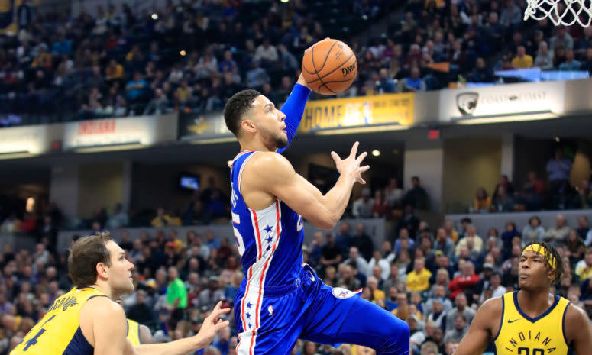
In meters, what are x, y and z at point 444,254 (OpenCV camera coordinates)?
(2.62, 1.36, 15.02)

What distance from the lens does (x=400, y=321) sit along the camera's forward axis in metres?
5.23

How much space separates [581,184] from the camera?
16.6 meters

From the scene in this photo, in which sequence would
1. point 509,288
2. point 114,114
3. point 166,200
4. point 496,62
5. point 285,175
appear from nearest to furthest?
point 285,175 < point 509,288 < point 496,62 < point 114,114 < point 166,200

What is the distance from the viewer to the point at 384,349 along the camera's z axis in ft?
17.1

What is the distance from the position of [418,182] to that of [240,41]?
681cm

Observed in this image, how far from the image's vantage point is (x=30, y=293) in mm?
18234

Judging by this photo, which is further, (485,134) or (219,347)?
(485,134)

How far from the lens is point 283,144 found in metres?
5.46

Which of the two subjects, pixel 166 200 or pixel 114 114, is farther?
pixel 166 200

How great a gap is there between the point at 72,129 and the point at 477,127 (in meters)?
10.7

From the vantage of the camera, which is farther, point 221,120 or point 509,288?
point 221,120

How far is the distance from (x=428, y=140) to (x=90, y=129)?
872 centimetres

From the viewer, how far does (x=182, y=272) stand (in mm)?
17781

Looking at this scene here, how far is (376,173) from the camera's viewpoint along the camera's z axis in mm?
24266

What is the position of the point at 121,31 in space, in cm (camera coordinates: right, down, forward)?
(-531, -443, 2598)

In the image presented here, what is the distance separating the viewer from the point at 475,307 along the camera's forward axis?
40.0ft

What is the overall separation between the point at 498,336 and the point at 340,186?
1.58 metres

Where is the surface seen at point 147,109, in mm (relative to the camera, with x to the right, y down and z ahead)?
(-3707, -1692, 21281)

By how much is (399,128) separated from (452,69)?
1739mm

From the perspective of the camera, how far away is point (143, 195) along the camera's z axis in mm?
25328

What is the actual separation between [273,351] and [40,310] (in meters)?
12.6

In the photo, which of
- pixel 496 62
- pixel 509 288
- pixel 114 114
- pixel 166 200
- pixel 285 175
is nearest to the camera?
pixel 285 175
